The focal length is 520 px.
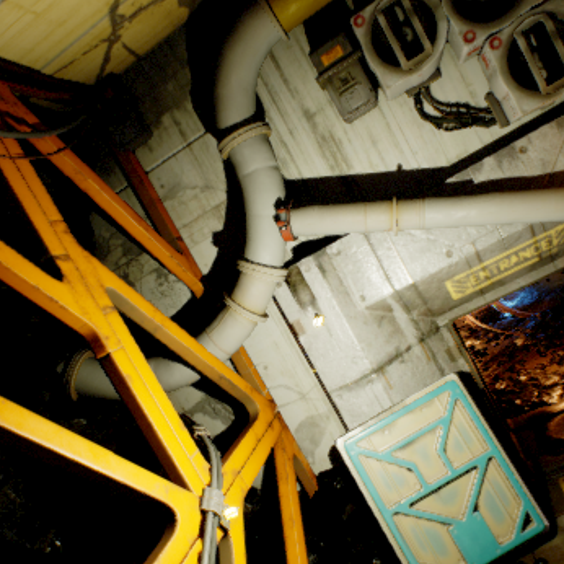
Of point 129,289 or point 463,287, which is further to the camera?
point 463,287

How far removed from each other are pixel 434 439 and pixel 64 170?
16.2ft

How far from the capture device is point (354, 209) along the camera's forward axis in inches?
226

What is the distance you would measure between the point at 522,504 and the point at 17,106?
6.56 m

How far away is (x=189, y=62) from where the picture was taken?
656cm

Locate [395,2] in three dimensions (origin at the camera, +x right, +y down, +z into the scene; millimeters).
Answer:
(1139, -2776, 5444)

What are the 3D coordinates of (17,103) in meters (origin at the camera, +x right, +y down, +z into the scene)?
(-2.50, -1.67, 5.13)

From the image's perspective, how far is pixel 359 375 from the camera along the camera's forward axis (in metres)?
6.16

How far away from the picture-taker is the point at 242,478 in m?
5.26

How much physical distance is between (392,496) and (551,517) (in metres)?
1.96

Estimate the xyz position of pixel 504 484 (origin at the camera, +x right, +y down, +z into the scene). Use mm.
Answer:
(2489, 2276, 5620)

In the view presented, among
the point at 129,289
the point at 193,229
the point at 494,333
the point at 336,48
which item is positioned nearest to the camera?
the point at 129,289

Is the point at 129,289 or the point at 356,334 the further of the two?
the point at 356,334

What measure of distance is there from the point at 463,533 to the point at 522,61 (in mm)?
4929

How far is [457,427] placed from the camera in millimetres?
5807

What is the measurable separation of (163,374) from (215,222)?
6.65ft

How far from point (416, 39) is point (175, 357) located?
4329 mm

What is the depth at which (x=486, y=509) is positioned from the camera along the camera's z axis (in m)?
5.57

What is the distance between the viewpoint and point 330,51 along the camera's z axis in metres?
5.79

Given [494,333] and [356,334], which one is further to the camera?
[494,333]

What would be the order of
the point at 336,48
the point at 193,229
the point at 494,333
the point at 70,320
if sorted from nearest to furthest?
the point at 70,320 → the point at 336,48 → the point at 193,229 → the point at 494,333

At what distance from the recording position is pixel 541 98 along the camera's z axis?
5.15 m

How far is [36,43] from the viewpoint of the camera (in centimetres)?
538
